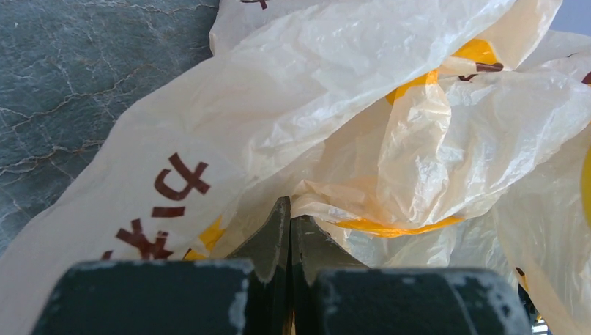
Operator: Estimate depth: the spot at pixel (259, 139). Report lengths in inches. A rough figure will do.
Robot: approx. 4 inches
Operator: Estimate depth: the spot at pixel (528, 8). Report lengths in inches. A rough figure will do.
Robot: approx. 6 inches
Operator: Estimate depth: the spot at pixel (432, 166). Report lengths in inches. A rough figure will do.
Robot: approx. 5 inches
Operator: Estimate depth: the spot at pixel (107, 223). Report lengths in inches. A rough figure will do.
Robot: approx. 4 inches
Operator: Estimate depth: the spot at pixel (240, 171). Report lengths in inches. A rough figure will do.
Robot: approx. 4 inches
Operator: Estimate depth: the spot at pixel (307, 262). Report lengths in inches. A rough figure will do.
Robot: approx. 3 inches
